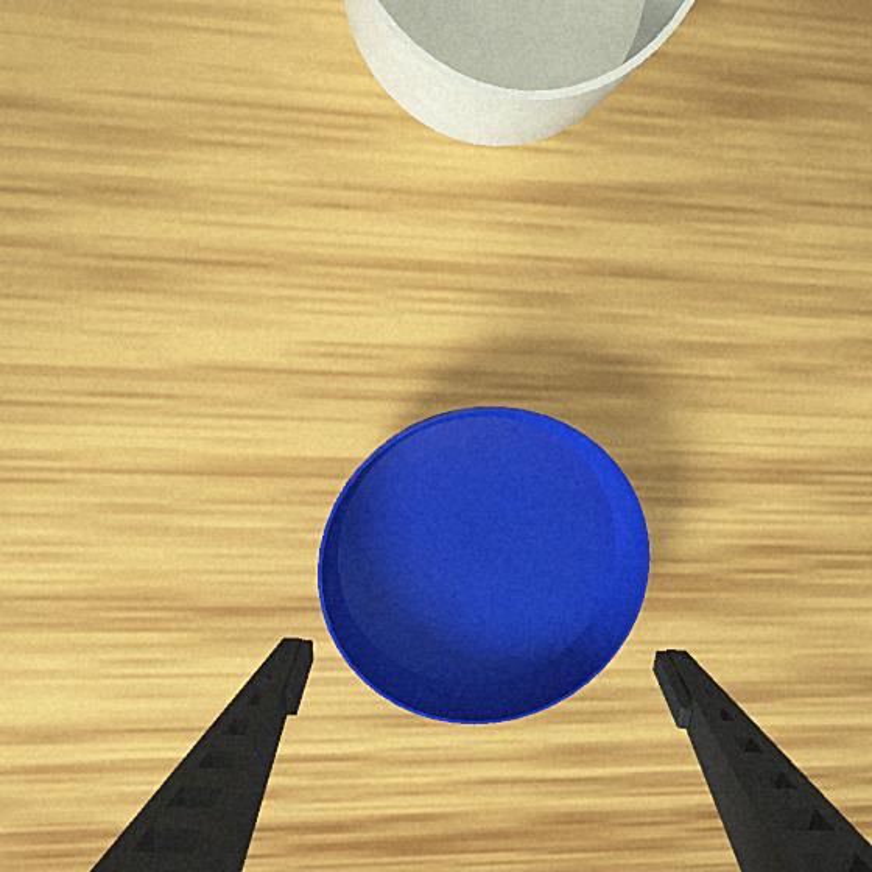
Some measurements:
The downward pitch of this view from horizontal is 78 degrees.
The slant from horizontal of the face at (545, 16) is 0 degrees.
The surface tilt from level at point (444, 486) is 0 degrees.
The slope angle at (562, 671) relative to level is 72 degrees.
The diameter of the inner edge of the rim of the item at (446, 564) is 9cm.
